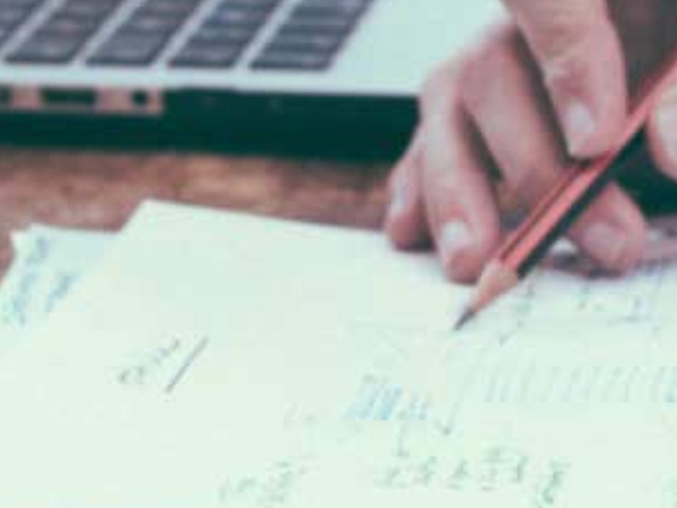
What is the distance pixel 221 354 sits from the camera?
0.56 metres

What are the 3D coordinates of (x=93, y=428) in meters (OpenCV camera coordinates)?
(-0.06, 0.04, 0.53)

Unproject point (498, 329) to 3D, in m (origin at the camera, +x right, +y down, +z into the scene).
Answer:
(0.04, 0.02, 0.57)

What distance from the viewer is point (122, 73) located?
0.74m

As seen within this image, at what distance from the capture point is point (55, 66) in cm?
75

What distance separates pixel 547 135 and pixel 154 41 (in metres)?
0.18

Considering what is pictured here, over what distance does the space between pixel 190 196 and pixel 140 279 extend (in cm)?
9

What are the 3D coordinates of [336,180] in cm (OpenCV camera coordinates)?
(0, -2, 71)

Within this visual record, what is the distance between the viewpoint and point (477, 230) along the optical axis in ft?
1.98

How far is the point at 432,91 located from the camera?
664 millimetres

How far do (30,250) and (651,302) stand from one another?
0.64 ft

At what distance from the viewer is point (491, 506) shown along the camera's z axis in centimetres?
48

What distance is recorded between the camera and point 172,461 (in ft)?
1.68

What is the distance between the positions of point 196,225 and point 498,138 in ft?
0.32

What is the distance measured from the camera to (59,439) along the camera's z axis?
53 centimetres

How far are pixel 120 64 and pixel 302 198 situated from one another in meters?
0.10

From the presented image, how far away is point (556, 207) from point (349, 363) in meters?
0.08

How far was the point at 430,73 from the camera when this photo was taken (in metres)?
0.70
